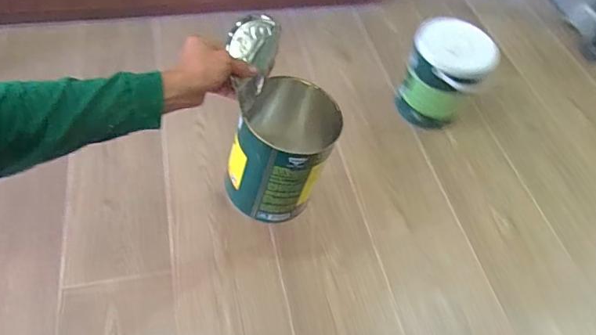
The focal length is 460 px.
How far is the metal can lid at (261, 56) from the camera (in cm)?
70.8
